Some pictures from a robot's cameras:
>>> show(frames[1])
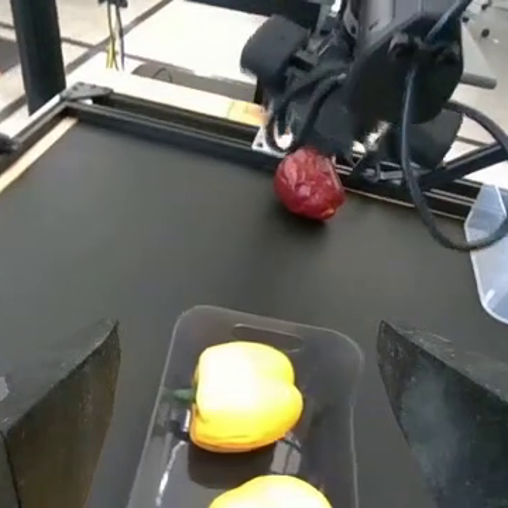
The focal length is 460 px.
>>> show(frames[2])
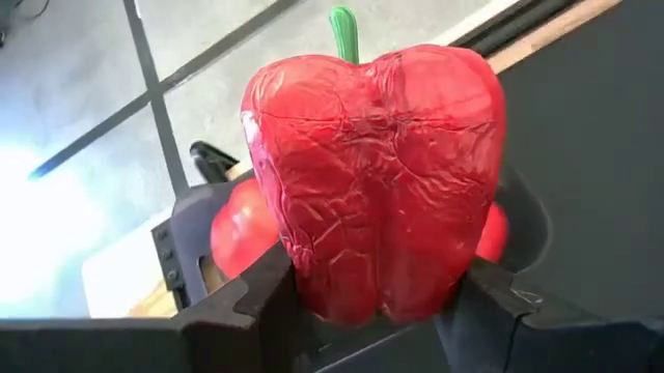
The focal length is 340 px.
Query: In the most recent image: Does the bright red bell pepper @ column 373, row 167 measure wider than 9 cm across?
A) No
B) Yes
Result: A)
